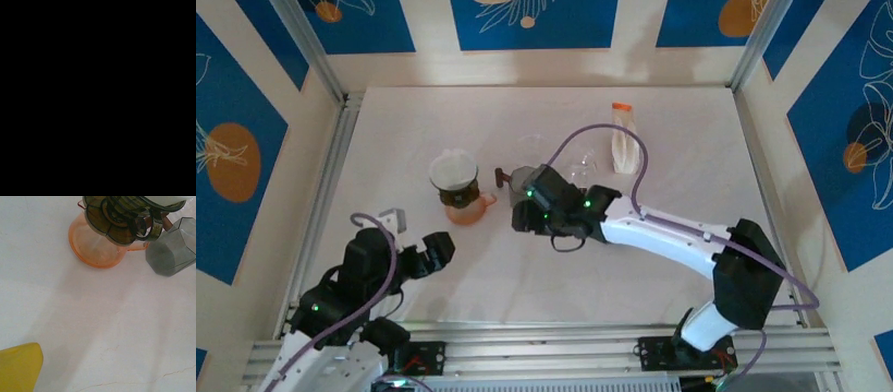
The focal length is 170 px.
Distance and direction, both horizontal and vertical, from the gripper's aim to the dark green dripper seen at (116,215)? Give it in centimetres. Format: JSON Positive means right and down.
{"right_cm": -1.2, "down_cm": -6.3}
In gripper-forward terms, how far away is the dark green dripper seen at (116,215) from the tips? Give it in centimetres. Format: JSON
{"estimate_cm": 14.9}
